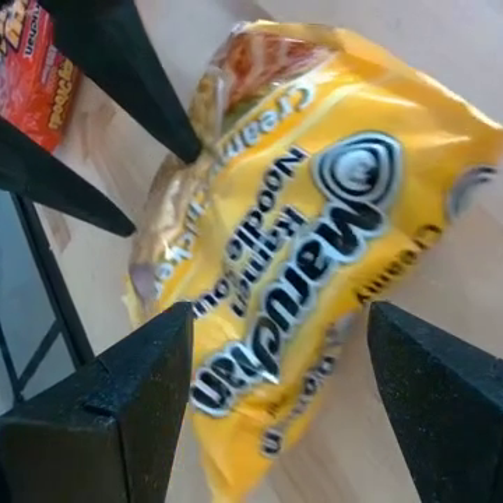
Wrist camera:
Say how far the tool tip is from the packet at (x=23, y=81). [inches] Roughly is fine.
Answer: 10 in
